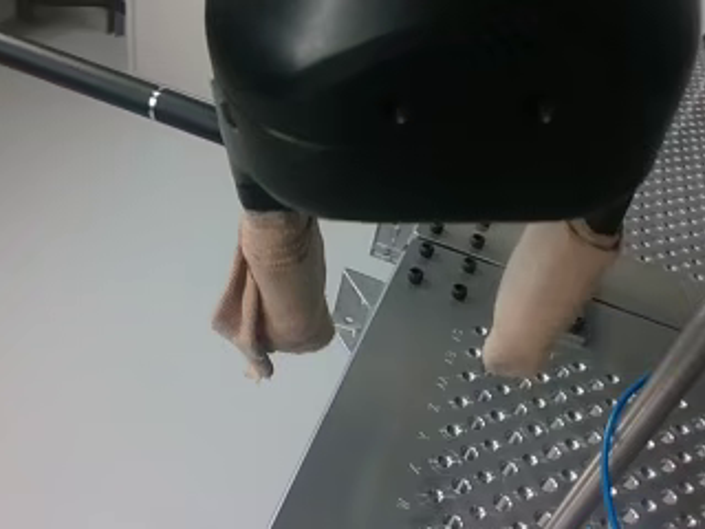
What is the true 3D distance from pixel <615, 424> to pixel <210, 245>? 140.4 cm
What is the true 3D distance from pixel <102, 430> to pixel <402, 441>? 96.9 cm
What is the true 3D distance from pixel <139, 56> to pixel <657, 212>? 170.7 cm
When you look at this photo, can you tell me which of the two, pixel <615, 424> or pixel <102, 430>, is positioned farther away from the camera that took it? pixel <102, 430>
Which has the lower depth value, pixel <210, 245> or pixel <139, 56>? pixel <210, 245>
